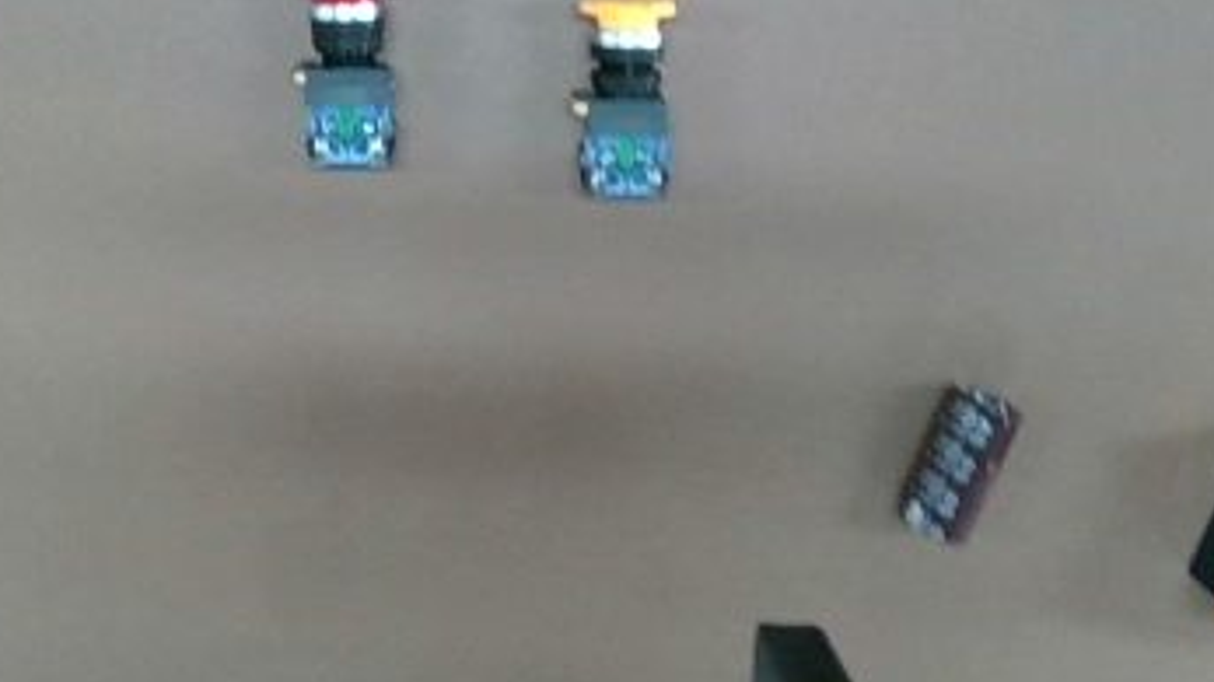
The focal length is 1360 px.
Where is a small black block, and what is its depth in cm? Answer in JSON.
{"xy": [953, 466], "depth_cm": 56.0}
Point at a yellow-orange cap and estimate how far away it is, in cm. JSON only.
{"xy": [624, 99], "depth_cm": 53.9}
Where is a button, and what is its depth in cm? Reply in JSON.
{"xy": [348, 64], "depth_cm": 54.4}
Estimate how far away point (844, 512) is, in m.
0.589
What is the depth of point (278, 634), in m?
0.607
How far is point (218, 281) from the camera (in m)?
0.583
